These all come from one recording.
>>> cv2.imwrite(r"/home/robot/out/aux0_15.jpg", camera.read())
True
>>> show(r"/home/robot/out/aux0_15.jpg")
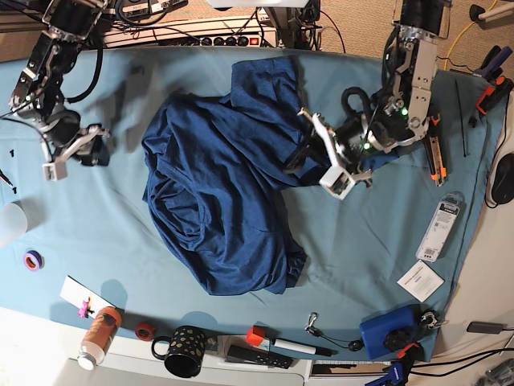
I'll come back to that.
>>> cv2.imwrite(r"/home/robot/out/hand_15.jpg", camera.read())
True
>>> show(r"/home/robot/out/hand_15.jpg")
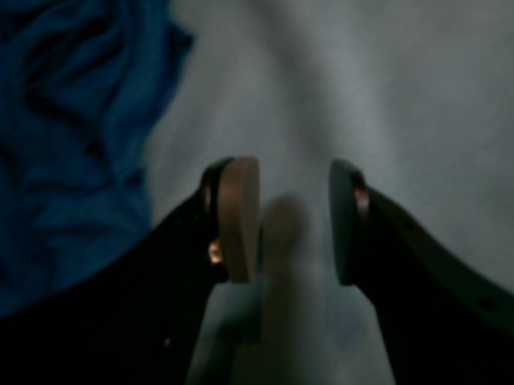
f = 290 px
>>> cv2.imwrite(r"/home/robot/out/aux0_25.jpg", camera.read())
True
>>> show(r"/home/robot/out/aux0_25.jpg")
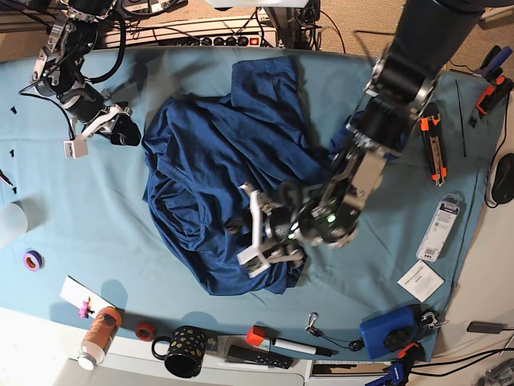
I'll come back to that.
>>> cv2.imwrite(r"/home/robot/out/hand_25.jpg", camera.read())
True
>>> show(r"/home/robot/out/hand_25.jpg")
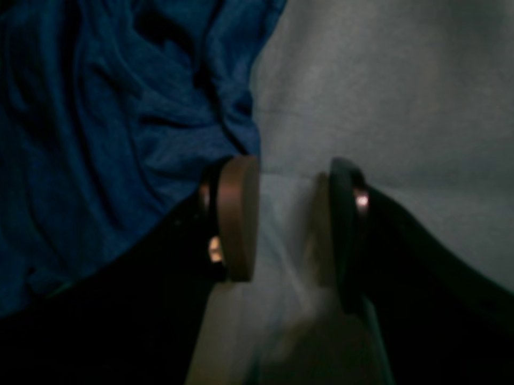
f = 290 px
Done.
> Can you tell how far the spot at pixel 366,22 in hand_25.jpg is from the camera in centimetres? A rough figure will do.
about 12 cm
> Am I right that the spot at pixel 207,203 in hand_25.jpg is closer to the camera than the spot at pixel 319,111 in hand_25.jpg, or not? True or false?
true
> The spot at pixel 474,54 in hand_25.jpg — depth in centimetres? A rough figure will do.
about 10 cm
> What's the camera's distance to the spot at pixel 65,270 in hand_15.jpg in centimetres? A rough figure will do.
about 17 cm
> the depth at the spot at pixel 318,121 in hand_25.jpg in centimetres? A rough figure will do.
about 12 cm
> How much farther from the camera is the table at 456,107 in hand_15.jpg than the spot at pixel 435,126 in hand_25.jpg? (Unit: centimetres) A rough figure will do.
3 cm
